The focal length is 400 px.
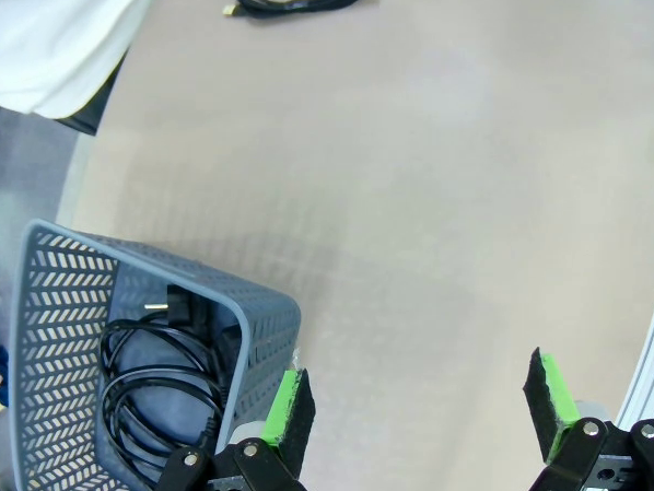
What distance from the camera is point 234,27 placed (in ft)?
1.182

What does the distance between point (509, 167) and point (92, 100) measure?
0.480 meters

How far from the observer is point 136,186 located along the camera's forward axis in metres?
0.374

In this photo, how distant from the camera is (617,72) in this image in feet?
0.904

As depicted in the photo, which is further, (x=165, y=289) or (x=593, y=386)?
(x=165, y=289)

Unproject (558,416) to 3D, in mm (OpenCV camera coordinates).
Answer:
(66, 48, 92)

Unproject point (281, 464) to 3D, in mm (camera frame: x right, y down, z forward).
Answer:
(-11, 52, 84)

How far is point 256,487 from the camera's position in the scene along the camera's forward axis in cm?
7.8

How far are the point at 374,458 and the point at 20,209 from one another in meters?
2.097

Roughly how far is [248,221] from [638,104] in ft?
1.257

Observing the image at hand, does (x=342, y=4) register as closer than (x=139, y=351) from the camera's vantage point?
Yes

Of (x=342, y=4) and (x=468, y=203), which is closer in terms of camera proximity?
(x=468, y=203)

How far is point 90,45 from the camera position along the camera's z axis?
0.352 metres

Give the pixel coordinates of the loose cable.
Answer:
(299,3)

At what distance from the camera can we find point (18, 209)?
5.243ft

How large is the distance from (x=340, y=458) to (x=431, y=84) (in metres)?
0.335

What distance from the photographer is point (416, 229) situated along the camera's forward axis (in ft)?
1.023

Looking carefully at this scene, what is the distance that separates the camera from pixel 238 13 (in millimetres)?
360
